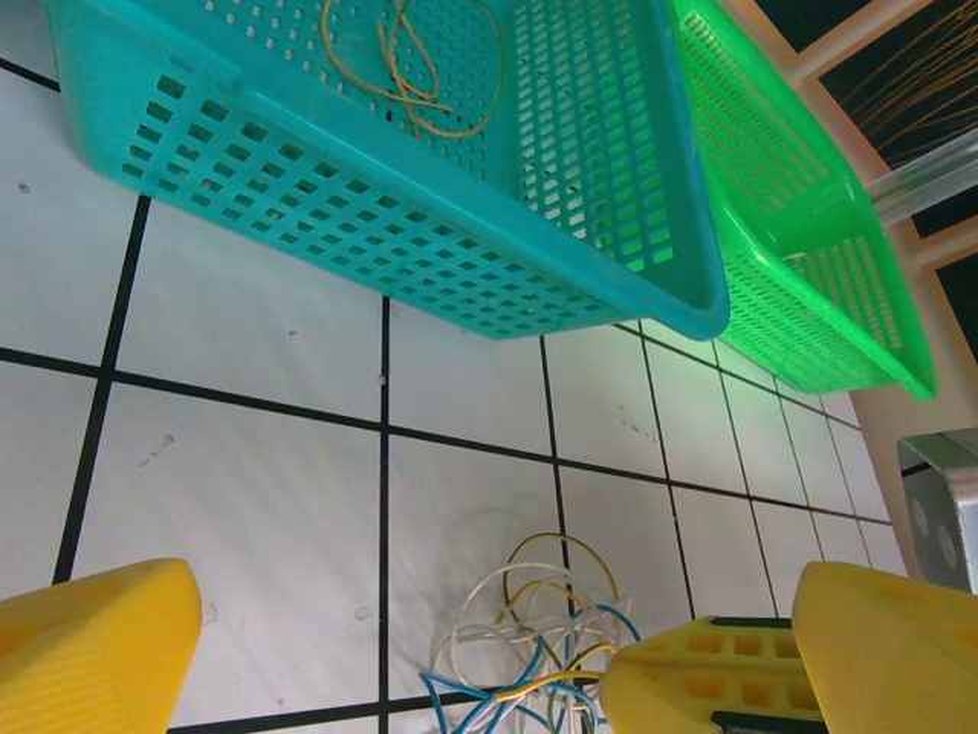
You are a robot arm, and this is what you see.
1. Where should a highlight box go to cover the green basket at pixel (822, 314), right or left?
right
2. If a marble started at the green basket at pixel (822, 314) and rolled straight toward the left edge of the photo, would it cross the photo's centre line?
yes
